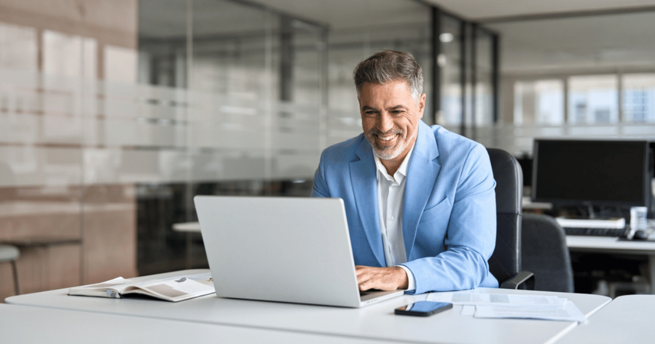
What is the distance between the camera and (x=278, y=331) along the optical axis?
1.26m

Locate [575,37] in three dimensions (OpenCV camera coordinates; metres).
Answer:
(2.97, -1.61, 8.16)

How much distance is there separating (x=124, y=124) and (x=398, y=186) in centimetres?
259

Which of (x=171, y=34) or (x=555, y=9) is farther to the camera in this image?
(x=555, y=9)

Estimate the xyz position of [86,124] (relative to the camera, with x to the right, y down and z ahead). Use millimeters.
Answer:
(-1404, -278, 3961)

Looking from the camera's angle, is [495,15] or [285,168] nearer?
[285,168]

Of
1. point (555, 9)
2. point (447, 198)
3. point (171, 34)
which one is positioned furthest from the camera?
point (555, 9)

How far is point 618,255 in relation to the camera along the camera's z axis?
3.67 m

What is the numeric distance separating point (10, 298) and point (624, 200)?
3144mm

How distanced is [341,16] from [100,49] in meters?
2.90

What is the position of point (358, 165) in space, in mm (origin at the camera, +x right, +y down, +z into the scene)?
(96, -19, 2111)

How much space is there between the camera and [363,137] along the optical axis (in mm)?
2193

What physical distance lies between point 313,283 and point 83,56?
3.02m

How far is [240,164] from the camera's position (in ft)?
16.8

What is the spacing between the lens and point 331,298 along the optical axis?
1.43 meters

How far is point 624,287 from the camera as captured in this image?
144 inches

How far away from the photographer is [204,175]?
190 inches

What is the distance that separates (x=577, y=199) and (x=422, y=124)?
2044 millimetres

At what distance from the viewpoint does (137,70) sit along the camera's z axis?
170 inches

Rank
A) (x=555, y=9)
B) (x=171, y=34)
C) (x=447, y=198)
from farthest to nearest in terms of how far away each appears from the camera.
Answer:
(x=555, y=9)
(x=171, y=34)
(x=447, y=198)

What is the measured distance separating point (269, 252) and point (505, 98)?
297 inches

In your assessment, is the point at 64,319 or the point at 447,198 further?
the point at 447,198

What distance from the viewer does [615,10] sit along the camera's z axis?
806 cm
